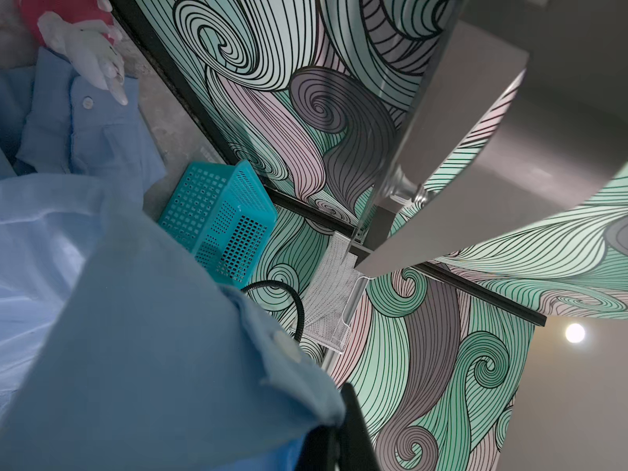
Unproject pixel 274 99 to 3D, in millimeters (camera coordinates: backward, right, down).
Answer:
(-414, -58, -193)

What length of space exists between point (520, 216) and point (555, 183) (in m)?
0.020

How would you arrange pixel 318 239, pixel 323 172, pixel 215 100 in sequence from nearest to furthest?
pixel 215 100, pixel 323 172, pixel 318 239

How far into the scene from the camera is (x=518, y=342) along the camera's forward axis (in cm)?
73.1

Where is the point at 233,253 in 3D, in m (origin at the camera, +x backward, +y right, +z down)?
(-0.775, -0.226, 0.049)

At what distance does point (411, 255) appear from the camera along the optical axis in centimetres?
20.4

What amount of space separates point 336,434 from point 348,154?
43.1cm

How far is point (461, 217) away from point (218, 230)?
67.8 centimetres

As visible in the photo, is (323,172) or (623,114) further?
(323,172)

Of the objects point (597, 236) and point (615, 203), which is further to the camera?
point (597, 236)

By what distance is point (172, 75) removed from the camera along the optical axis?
0.437 metres

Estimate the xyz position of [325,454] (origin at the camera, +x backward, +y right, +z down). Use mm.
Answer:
(-61, 3, 48)

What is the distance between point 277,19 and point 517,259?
549mm

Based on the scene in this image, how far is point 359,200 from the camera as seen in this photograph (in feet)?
1.995

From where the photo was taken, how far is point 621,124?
6.5 centimetres

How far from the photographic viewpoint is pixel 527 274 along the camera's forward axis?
1.755 feet

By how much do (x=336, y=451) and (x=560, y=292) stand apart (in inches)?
28.36

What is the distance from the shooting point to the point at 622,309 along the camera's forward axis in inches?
18.84

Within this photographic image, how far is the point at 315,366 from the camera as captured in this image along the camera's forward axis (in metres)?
0.092

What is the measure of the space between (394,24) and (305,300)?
58.9cm

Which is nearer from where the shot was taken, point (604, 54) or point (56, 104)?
point (604, 54)

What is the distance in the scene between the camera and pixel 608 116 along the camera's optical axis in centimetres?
6.6

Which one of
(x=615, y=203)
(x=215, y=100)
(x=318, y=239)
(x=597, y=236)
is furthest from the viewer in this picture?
(x=318, y=239)
